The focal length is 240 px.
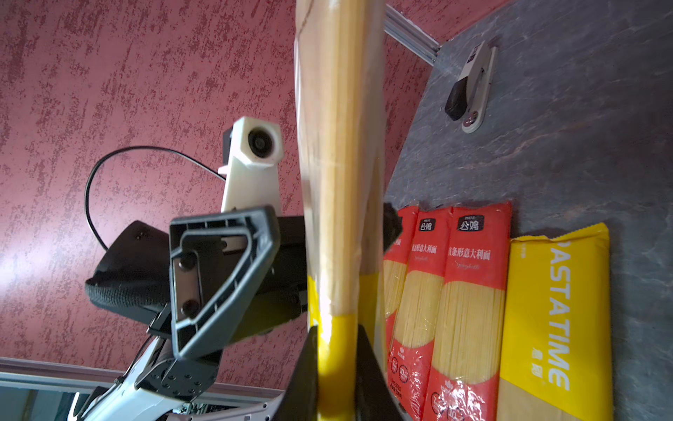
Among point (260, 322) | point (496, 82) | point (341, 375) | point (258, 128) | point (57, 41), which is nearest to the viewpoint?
point (341, 375)

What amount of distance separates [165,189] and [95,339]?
0.368 meters

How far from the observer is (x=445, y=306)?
0.329m

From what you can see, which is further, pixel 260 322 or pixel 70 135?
pixel 70 135

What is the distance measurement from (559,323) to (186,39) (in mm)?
741

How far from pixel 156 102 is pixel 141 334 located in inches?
20.15

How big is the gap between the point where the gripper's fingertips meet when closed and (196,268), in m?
0.078

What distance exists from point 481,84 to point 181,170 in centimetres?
63.7

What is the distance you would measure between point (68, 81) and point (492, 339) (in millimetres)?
819

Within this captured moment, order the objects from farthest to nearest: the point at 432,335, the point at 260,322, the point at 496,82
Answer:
1. the point at 496,82
2. the point at 432,335
3. the point at 260,322

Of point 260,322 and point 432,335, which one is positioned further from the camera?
point 432,335

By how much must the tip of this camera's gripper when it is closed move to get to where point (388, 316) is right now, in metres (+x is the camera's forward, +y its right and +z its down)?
(0.330, 0.101, 0.137)

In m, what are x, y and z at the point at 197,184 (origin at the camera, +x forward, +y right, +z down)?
(0.557, -0.317, -0.045)

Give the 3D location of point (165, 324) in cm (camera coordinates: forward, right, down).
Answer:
(20.7, -14.6, 9.8)

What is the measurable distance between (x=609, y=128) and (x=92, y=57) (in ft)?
2.715

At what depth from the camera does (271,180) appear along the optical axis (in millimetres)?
187

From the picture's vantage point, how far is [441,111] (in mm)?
520

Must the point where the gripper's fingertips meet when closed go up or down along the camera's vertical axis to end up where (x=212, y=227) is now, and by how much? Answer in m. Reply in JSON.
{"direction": "up", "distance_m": 0.040}

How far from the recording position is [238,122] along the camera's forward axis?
6.94 inches

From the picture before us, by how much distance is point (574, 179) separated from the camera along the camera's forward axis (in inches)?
10.36

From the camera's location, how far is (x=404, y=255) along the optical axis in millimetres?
438

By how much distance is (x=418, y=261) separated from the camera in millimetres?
398

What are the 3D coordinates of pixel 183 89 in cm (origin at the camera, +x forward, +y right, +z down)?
(52.2, -32.8, -23.8)

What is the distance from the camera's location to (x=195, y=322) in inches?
4.28

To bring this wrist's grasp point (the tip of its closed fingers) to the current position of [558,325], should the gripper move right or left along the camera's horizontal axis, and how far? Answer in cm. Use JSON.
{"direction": "right", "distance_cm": 20.9}

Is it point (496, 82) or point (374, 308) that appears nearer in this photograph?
point (374, 308)

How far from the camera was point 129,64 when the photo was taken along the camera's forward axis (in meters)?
0.490
